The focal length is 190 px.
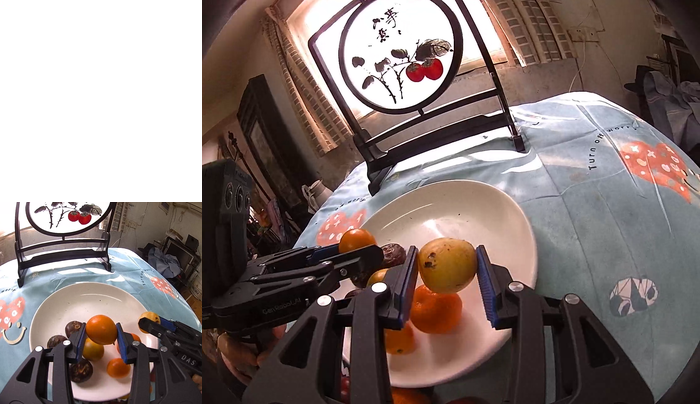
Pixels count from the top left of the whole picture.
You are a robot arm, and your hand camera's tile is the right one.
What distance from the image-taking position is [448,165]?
365mm

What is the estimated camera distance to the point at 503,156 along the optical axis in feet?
1.086

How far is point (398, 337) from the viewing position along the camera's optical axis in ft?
0.405

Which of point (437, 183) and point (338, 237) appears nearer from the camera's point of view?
point (437, 183)

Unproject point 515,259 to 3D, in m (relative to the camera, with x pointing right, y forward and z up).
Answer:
(0.060, 0.162, -0.051)

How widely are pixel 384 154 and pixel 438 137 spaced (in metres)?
0.181

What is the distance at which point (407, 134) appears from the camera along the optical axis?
1053 mm

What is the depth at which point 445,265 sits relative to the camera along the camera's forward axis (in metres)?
0.099

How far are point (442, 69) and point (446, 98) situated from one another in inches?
26.63

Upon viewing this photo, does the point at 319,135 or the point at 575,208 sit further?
the point at 319,135

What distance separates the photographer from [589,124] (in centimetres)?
26.9

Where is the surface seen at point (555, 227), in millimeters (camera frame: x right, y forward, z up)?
(110, 175, -25)

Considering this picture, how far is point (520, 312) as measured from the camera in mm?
61

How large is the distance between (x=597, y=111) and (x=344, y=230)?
59.9 cm

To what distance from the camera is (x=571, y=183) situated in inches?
7.95

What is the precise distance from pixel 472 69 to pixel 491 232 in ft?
2.964

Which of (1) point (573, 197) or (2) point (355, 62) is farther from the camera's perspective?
(2) point (355, 62)
